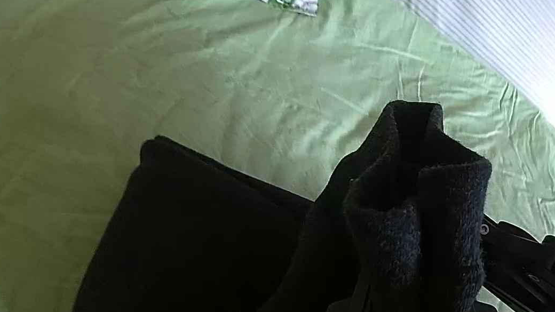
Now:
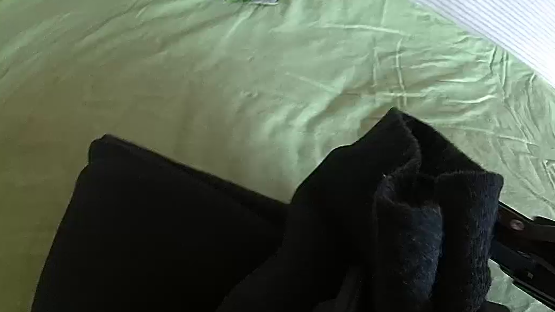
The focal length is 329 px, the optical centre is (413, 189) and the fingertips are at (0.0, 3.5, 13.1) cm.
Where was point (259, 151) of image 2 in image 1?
[298, 164]
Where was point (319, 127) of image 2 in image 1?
[348, 145]
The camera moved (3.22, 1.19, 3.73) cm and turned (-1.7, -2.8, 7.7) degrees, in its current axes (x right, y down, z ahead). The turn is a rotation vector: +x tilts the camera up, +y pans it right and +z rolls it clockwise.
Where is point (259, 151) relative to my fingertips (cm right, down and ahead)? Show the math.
Match in image 1: (298, 164)
Lens distortion: too large to triangulate
Depth ≈ 22.9 cm
Right of the camera ≈ -11.7 cm
Down from the camera ≈ -2.9 cm
Offset = (right, down, depth) − fingertips = (-11.7, -2.9, 22.9) − (0.0, 3.5, 13.1) = (-11.7, -6.4, 9.8) cm
Is that point where the fingertips would close? no
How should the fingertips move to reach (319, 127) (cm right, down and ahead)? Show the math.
Match in image 1: (348, 145)
Lens distortion: too large to triangulate
Depth ≈ 28.9 cm
Right of the camera ≈ -8.6 cm
Down from the camera ≈ -5.7 cm
Offset = (right, down, depth) − fingertips = (-8.6, -5.7, 28.9) − (0.0, 3.5, 13.1) = (-8.6, -9.2, 15.8) cm
Is that point where the fingertips would close? no
